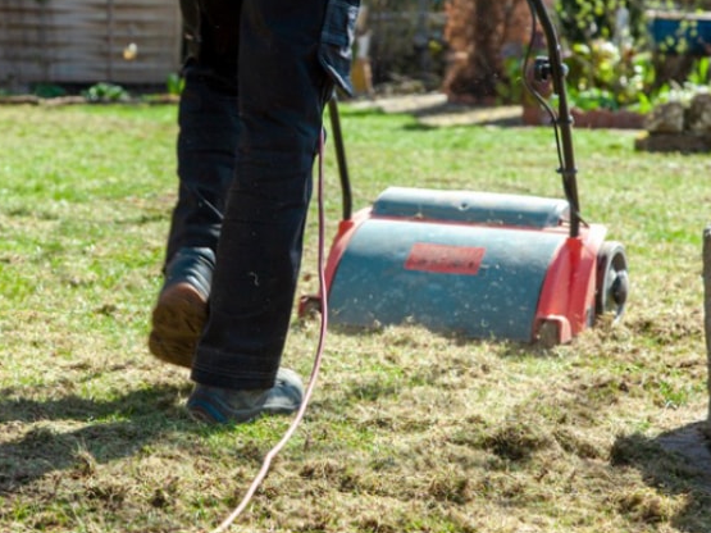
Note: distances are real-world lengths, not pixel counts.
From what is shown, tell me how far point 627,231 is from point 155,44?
10724 millimetres

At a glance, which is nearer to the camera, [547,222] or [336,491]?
[336,491]

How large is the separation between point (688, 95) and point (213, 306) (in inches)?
274

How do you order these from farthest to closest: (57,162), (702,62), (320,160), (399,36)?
(399,36) → (702,62) → (57,162) → (320,160)

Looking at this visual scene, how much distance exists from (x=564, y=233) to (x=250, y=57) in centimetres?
135

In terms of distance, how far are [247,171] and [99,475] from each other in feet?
1.96

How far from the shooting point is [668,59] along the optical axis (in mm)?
11984

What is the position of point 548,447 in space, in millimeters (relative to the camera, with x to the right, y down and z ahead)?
(343, 322, 2378)

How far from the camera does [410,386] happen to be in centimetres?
285

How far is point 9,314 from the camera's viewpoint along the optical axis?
137 inches

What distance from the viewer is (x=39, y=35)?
1431cm

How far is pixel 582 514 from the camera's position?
205 centimetres

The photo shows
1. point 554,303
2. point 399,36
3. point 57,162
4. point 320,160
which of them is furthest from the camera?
point 399,36

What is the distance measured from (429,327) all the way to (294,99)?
1.15m

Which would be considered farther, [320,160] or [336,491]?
[320,160]

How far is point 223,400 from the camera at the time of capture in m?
2.43

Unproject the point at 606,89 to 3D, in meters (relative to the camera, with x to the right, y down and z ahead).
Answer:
(2.15, -1.52, 11.45)

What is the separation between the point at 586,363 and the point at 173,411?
1053 mm

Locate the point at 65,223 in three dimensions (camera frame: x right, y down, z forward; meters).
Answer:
(-1.11, -0.16, 5.08)

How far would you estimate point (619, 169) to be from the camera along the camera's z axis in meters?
7.49

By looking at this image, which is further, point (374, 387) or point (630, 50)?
point (630, 50)

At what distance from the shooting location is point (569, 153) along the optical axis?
125 inches

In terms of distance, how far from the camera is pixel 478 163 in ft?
24.9
